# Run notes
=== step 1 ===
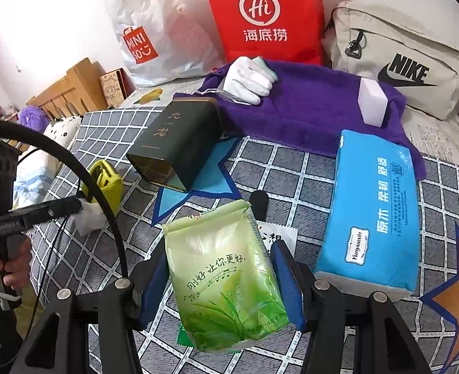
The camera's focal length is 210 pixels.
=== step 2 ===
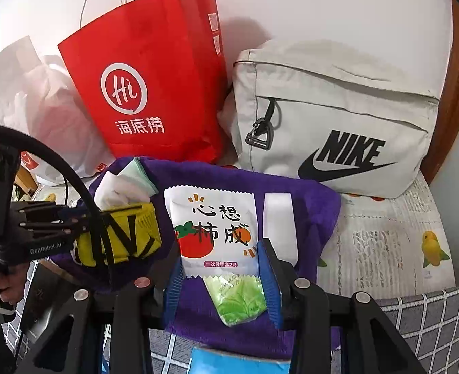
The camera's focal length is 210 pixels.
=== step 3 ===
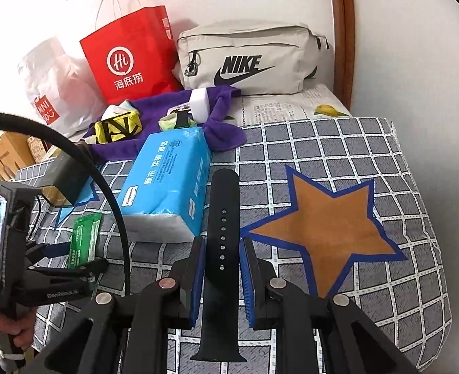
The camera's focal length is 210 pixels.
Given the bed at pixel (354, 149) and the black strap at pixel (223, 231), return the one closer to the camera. the black strap
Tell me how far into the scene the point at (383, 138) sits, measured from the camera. about 276 mm
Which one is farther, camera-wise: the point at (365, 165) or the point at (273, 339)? the point at (365, 165)
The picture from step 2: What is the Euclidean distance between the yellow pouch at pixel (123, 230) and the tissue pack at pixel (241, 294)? about 150 mm
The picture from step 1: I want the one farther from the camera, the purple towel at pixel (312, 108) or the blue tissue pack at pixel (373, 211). the purple towel
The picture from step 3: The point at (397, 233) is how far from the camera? about 184 mm
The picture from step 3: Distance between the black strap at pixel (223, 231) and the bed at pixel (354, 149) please about 264 mm
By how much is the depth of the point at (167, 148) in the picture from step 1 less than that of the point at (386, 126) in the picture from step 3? 62 mm
